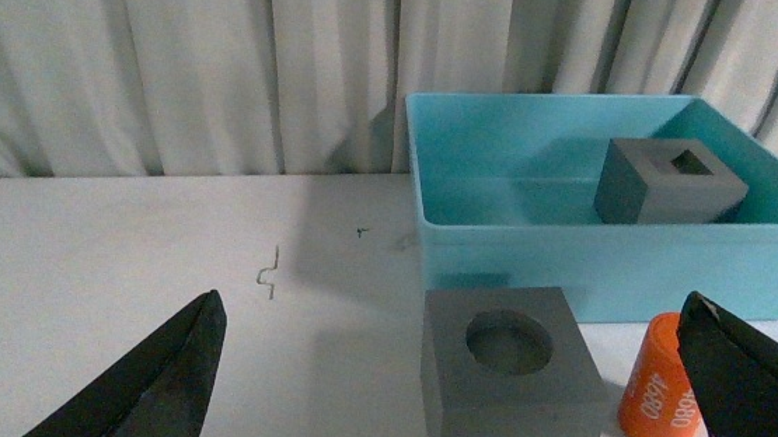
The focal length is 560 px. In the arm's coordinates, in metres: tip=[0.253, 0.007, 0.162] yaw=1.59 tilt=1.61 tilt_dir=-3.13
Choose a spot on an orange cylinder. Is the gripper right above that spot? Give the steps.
Orange cylinder: pixel (652, 404)
Where the gripper would land: below the image
Gap right in the image ≈ 0.157 m
Gap up in the image ≈ 0.150 m
Image right, in the arm's axes = (cos(yaw), sin(yaw)) = (cos(1.59), sin(1.59)) = (-0.019, 1.000)
Image up, in the arm's axes = (-sin(yaw), cos(yaw)) = (-1.000, -0.019)
Move = gap right * image right + gap up * image up = 0.157 * (-0.019, 1.000) + 0.150 * (-1.000, -0.019) = (-0.153, 0.154) m
New position = tip + move = (0.253, 0.007) + (-0.153, 0.154) = (0.100, 0.161) m
Length of the move = sqrt((-0.153)^2 + 0.154^2) = 0.217 m
Lined up (within 0.02 m)? 0.217 >= 0.02, so no
